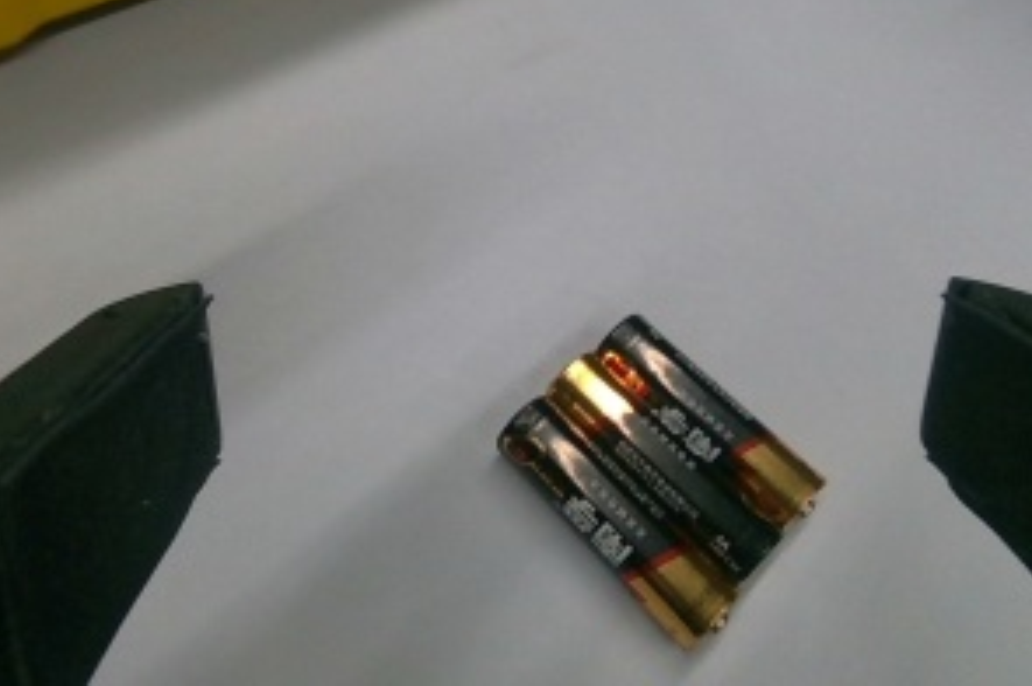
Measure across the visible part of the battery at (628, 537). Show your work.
Actual span ≈ 5.0 cm
Endpoints: (510, 420), (718, 627)
Span in the image = √((718 - 510)² + (627 - 420)²) = 293 px
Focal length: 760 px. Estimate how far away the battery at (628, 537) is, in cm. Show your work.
Depth = focal length · actual span / span in the image = 760 · 5.0 / 293 = 13.0 cm
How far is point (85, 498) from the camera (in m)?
0.066
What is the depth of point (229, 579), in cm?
13.3
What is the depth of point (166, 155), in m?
0.191
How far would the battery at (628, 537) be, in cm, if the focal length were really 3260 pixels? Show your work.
Depth = focal length · actual span / span in the image = 3260 · 5.0 / 293 = 55.6 cm
